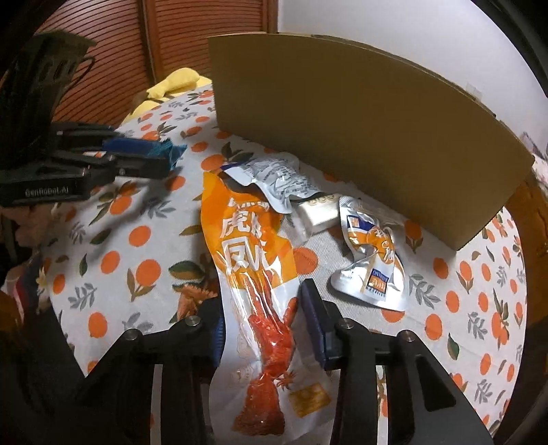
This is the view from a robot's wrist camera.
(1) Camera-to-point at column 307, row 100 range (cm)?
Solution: 14.7
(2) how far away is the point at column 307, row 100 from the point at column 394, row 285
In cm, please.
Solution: 15.5
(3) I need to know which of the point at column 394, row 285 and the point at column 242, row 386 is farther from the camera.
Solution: point at column 394, row 285
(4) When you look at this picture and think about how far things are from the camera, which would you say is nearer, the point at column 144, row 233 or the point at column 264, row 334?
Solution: point at column 264, row 334
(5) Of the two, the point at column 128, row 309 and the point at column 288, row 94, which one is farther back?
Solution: point at column 288, row 94
